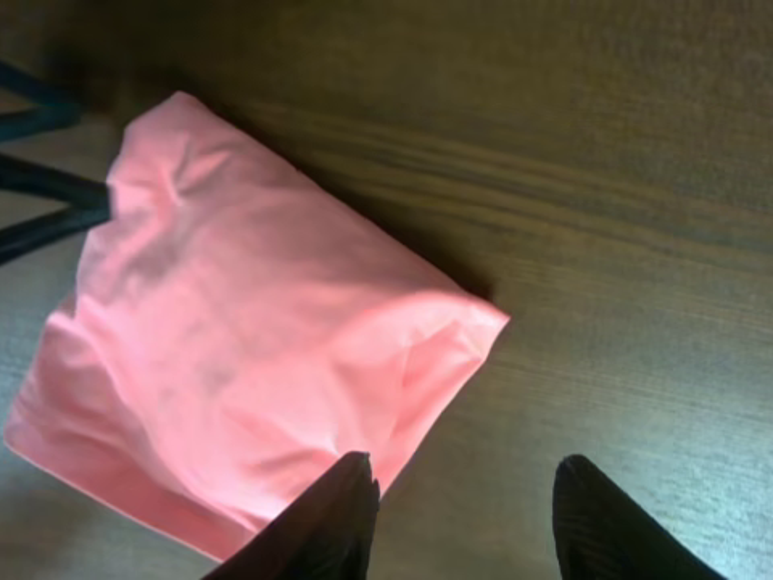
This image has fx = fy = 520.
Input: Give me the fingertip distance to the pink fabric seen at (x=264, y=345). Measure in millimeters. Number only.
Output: 154
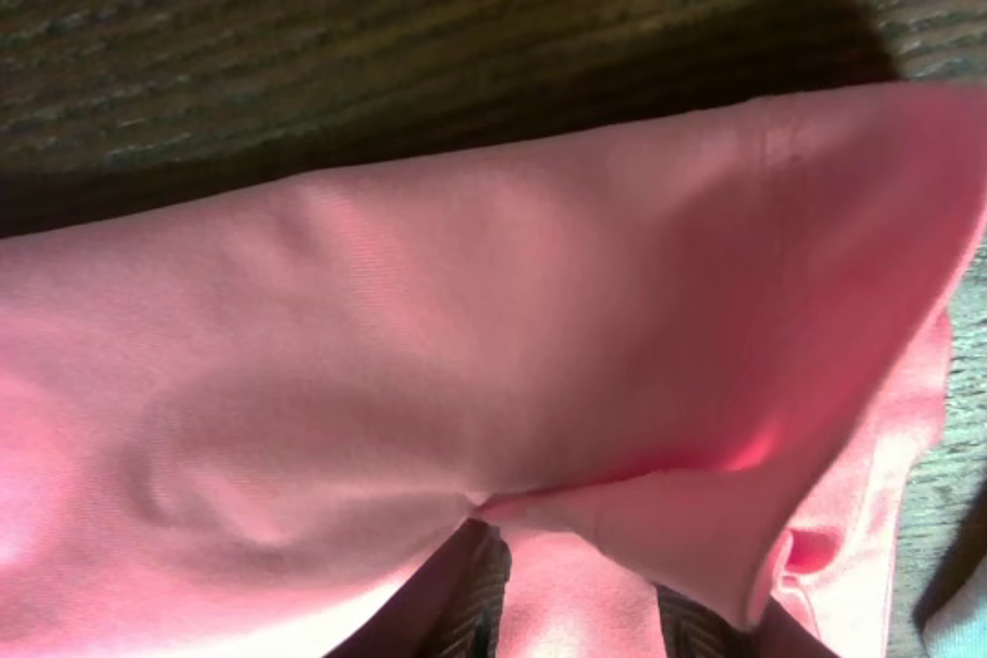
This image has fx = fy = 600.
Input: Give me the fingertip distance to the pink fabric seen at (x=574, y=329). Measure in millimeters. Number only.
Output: 39
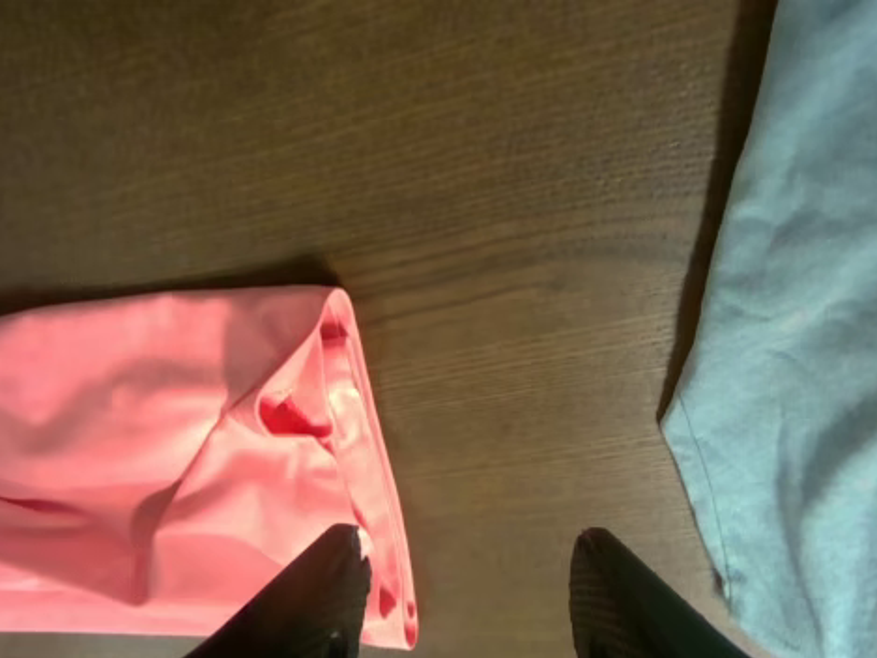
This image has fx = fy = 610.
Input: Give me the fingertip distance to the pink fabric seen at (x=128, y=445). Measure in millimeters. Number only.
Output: 193
